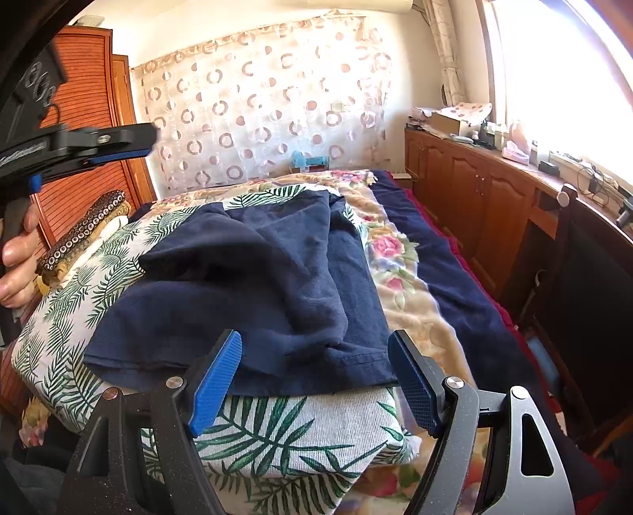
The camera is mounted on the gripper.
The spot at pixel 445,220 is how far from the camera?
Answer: 1.47 m.
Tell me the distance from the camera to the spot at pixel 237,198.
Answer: 0.48 m.
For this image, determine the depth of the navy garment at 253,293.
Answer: 0.21 m.
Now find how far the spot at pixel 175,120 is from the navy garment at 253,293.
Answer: 2.28 m.
